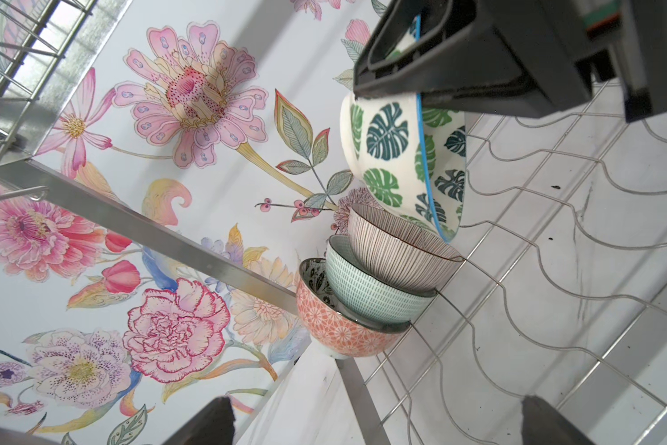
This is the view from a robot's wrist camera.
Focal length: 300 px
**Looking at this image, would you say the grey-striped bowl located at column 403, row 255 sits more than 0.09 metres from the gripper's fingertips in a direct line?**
Yes.

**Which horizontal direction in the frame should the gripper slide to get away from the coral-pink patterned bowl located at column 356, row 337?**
Right.

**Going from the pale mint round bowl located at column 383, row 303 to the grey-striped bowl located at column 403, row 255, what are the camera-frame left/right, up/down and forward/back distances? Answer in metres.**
Right: 0.016 metres, up: 0.036 metres, back: 0.008 metres.

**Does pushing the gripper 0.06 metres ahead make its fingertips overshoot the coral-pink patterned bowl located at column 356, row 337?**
No.

